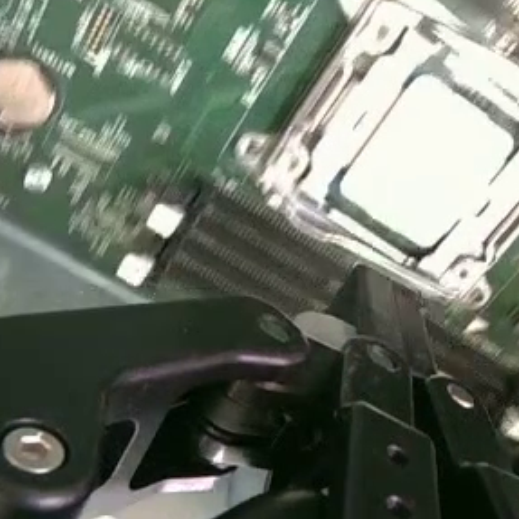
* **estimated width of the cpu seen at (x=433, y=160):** 4.1 centimeters.
